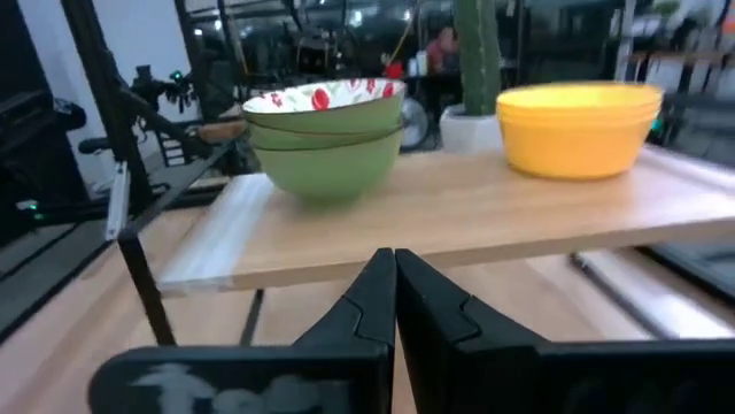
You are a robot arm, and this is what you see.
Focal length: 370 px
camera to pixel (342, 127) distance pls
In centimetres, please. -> 23.1
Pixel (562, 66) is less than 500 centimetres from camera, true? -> Yes.
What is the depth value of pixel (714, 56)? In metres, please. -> 2.267
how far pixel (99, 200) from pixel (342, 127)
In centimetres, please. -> 77.0
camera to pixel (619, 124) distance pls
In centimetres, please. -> 25.8
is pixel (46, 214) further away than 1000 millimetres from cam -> No.
